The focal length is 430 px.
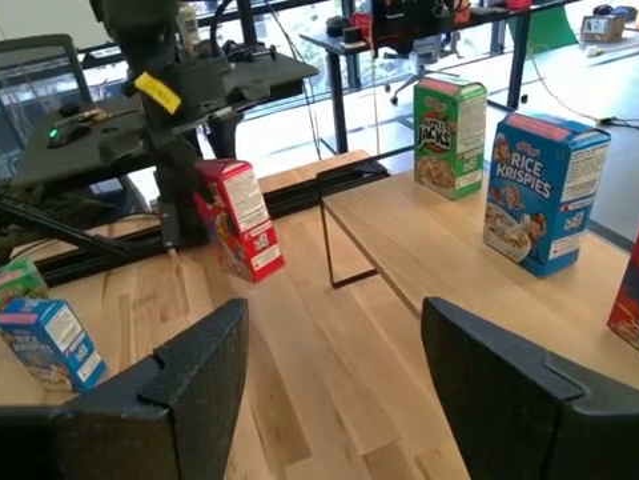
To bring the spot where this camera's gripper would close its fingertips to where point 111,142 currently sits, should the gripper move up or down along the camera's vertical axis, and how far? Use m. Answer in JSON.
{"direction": "up", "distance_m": 0.106}

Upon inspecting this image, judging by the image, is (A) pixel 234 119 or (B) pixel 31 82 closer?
(A) pixel 234 119

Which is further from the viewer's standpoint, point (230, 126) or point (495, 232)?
point (230, 126)

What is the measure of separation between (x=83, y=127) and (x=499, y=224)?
46.24 inches

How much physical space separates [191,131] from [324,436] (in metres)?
0.347

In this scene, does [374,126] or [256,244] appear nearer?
[256,244]

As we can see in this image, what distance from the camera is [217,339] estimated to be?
0.080m

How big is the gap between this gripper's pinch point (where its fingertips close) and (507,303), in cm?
29.7

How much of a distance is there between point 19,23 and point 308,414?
336.5cm

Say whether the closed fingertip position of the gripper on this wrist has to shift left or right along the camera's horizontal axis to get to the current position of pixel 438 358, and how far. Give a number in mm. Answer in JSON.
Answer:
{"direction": "right", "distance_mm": 20}

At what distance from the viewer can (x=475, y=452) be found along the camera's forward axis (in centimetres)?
8.2

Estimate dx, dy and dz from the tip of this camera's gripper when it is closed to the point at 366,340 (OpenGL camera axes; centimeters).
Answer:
(5.3, -10.7, -43.2)

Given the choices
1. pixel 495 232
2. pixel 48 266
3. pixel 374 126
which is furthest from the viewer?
pixel 374 126

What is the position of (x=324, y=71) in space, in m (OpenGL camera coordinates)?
(0.029, 1.195, -3.070)

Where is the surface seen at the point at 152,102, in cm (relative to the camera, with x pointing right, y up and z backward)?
(-15.9, 13.1, -40.3)

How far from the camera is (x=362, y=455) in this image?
423 mm

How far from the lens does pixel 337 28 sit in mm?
2701

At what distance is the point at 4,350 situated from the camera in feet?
1.966

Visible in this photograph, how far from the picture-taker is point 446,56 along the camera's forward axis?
11.933 feet

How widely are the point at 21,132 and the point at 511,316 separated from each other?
5.814ft

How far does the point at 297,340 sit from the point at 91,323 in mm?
321

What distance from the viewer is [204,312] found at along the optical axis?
2.030ft

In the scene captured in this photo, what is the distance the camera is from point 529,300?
36.3cm

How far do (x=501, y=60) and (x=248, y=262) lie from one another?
4.173 meters

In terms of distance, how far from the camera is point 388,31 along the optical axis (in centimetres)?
220.7

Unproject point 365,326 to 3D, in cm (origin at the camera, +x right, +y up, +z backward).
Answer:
(5.9, -11.1, -56.1)

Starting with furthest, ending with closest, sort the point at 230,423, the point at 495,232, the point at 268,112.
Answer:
the point at 268,112
the point at 495,232
the point at 230,423
